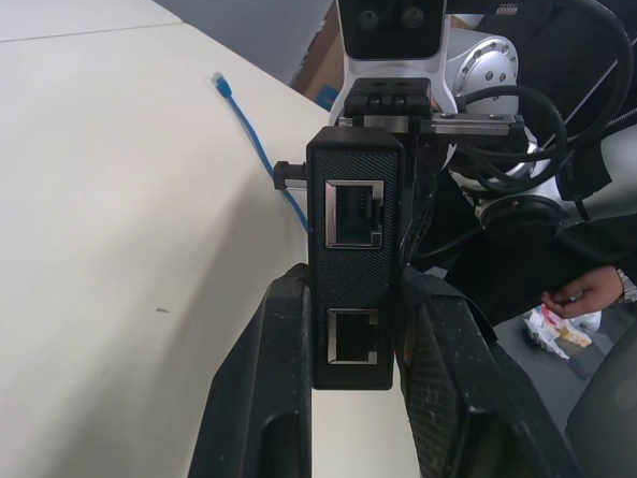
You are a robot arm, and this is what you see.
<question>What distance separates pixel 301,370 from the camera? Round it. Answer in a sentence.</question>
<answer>I'd say 6 cm.</answer>
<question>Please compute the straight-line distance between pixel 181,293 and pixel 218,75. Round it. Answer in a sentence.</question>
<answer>It's about 36 cm.</answer>
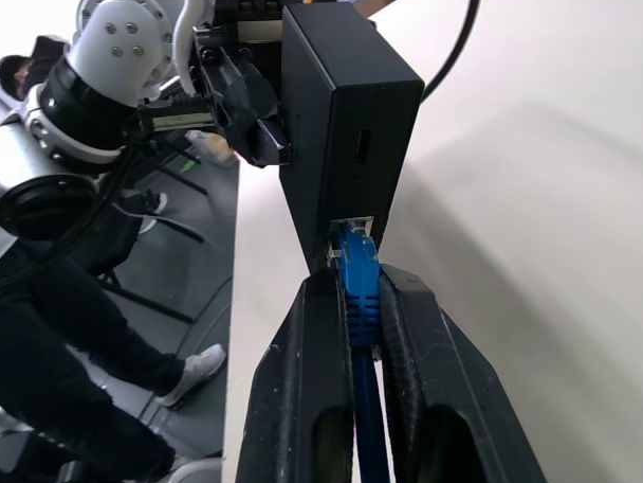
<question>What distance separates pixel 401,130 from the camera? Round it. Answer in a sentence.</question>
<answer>I'd say 9 cm.</answer>
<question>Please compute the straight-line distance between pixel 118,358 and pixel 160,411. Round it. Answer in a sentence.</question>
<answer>It's about 25 cm.</answer>
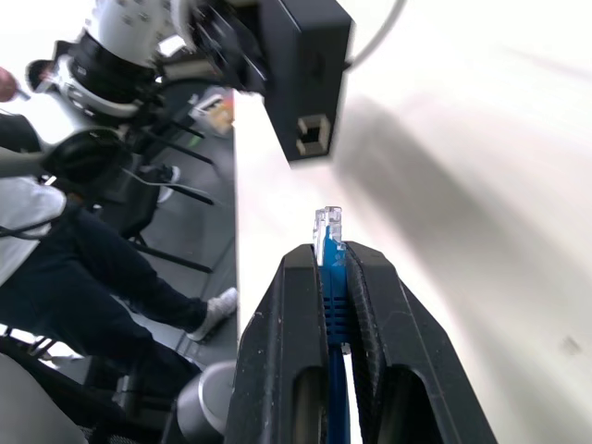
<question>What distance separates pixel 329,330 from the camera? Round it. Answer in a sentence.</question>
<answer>I'd say 7 cm.</answer>
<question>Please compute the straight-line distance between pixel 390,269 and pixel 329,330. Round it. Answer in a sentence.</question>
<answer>It's about 2 cm.</answer>
